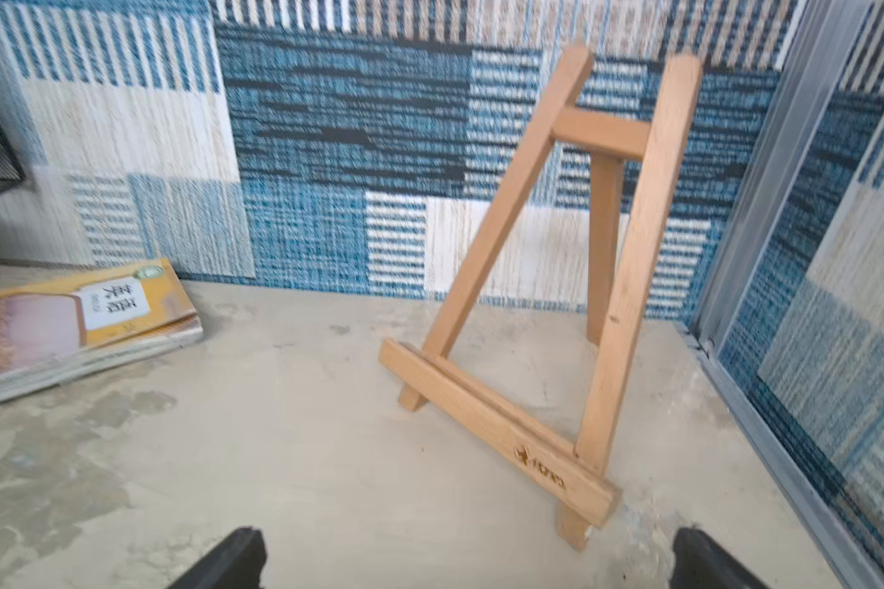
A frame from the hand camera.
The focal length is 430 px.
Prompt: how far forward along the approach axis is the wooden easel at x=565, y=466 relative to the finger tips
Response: The wooden easel at x=565, y=466: 0.121m.

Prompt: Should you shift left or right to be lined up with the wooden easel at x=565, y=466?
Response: It's right for the wooden easel at x=565, y=466.

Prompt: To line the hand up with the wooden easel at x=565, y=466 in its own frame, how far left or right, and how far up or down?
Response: Go 0.054m right and 0.094m down.

